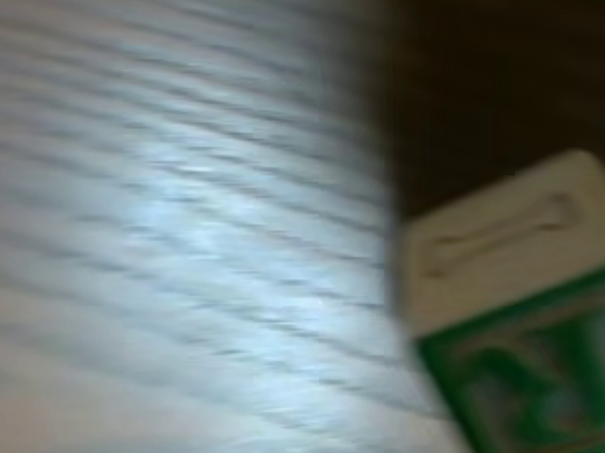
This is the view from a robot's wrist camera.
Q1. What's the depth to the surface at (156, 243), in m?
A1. 0.11 m

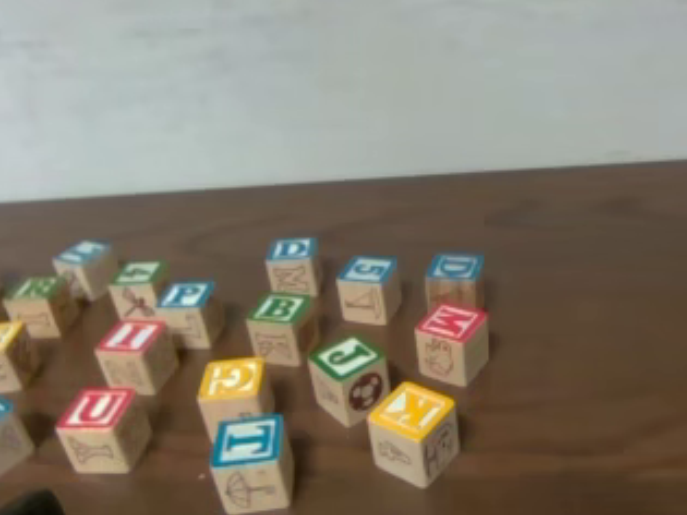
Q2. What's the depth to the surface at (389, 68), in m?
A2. 0.58 m

